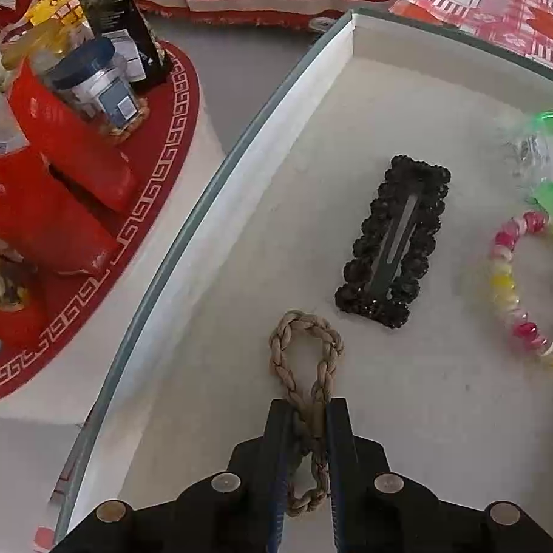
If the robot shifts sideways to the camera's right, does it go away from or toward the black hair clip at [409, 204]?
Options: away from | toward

toward

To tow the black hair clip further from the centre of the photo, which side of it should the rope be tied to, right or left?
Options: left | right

right

